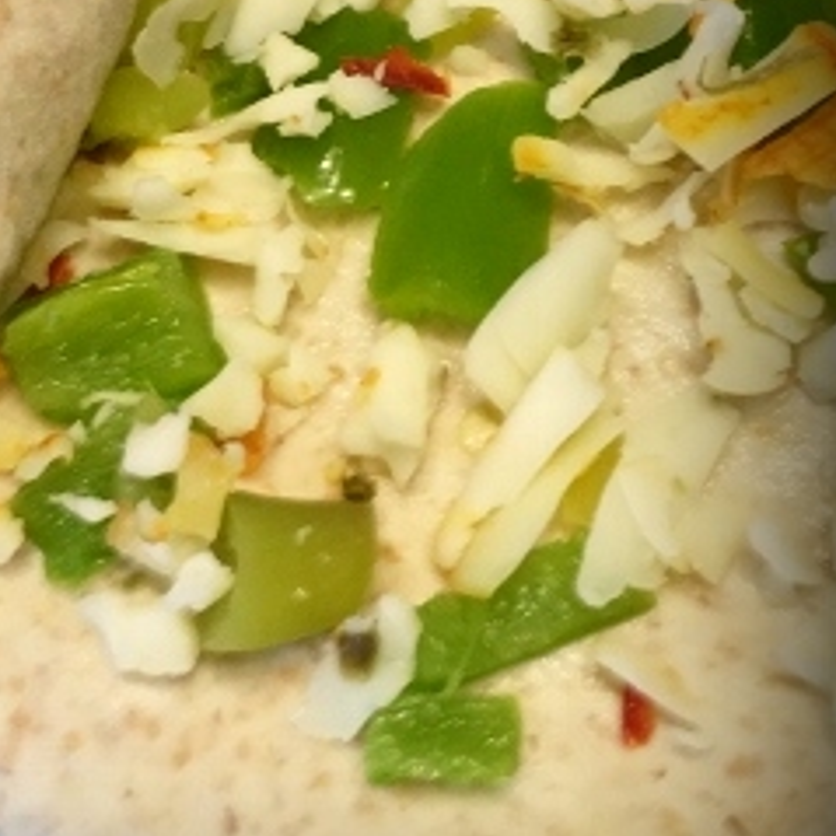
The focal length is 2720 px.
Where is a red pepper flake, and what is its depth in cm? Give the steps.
Location: (400, 71)
Edges: (344, 61), (449, 89)
Apparent size = √((449 − 344)² + (89 − 61)²) = 109 px
True size ≈ 1.2 cm
Distance = focal length × true size ÷ apparent size = 2720 × 1.2 ÷ 109 = 29.9 cm
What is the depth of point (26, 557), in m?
0.281
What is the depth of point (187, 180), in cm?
29.5
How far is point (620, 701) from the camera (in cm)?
26.5
